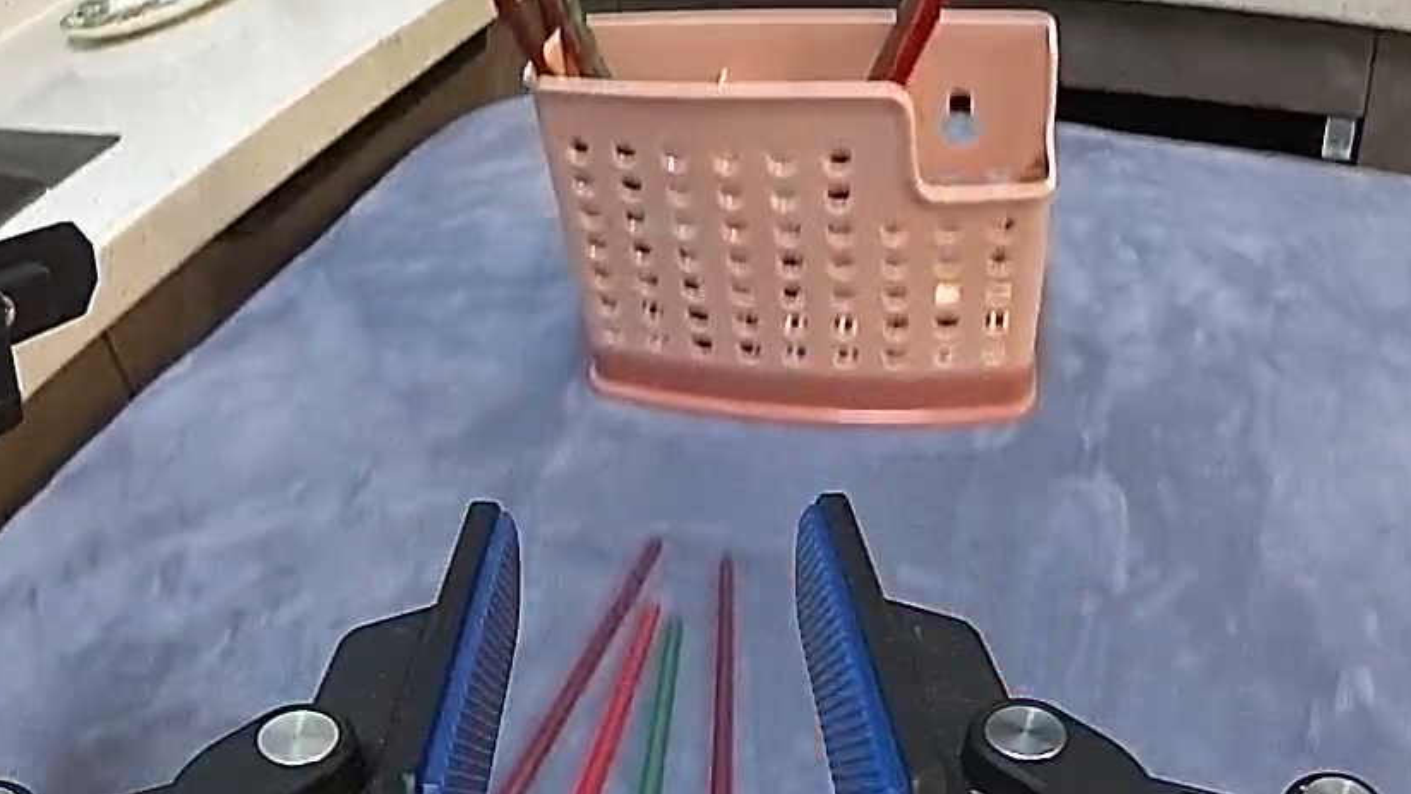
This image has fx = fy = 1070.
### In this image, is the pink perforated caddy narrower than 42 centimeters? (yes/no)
Yes.

